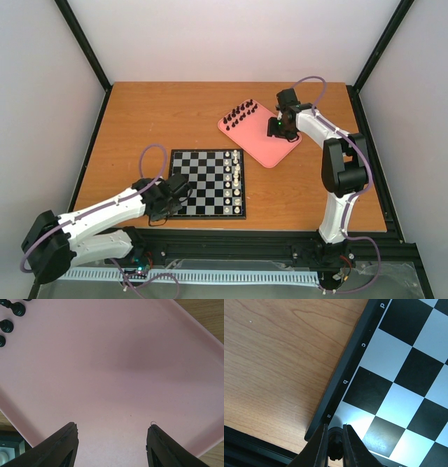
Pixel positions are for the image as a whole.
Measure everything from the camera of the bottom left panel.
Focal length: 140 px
- What is the Euclidean distance from the gripper fingertips to the tray located at [115, 369]?
- 73 millimetres
